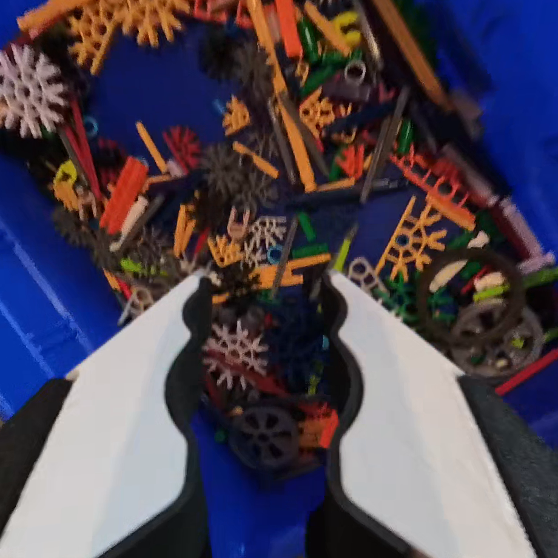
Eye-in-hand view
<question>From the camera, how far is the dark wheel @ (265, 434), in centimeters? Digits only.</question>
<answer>25.2</answer>
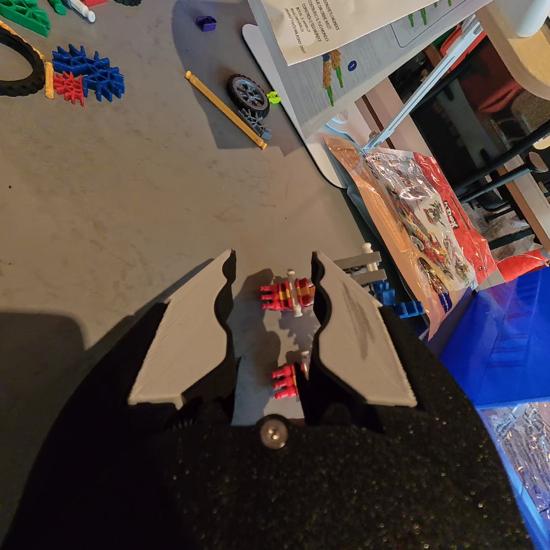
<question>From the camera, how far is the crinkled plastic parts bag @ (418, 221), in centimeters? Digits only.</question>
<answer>34.3</answer>
